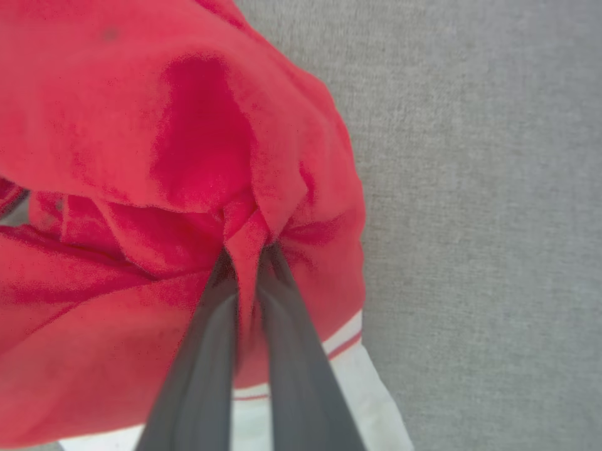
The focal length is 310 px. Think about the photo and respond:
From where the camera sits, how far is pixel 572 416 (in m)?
0.142

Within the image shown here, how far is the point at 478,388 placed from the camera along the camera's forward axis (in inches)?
5.50

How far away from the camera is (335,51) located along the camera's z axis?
13.8cm

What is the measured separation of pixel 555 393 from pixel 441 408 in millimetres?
50

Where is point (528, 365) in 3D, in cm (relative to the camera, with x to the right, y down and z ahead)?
(9.6, 6.0, 14.1)

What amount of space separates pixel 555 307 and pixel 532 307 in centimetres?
1.0

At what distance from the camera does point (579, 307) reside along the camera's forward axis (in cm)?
14.2

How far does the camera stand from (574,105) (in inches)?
5.64

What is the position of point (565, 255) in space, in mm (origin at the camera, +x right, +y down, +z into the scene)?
(113, 13, 141)

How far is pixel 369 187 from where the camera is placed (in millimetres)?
137

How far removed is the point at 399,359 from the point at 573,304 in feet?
0.258

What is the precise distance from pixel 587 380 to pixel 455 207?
96 millimetres

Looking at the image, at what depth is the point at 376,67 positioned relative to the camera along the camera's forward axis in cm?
13.8

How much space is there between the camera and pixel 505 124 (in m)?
0.141

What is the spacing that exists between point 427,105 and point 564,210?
0.074 metres

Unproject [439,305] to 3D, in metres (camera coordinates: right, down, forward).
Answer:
(0.058, 0.034, 0.138)

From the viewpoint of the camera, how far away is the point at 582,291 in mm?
142

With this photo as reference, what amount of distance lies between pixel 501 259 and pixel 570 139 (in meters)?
0.061
